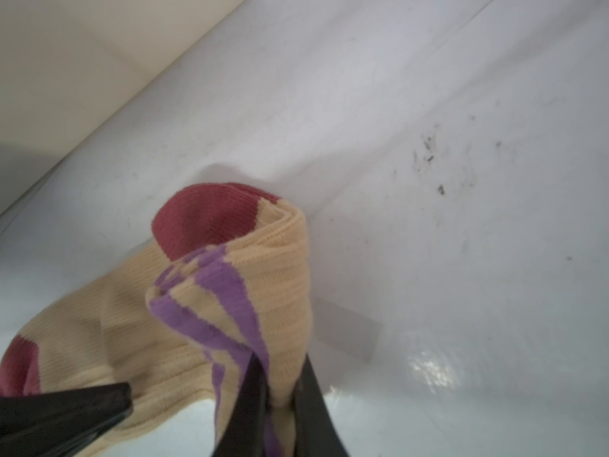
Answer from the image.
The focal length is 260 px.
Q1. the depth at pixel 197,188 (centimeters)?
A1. 11.4 cm

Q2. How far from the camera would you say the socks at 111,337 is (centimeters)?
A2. 12.2 cm

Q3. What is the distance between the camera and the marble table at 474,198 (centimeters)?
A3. 11.0 cm

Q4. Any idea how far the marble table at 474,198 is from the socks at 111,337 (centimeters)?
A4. 17.7 cm

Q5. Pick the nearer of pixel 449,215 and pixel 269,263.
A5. pixel 269,263

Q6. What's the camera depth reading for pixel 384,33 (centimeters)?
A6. 11.2 cm

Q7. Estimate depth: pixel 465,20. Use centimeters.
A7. 10.8 cm

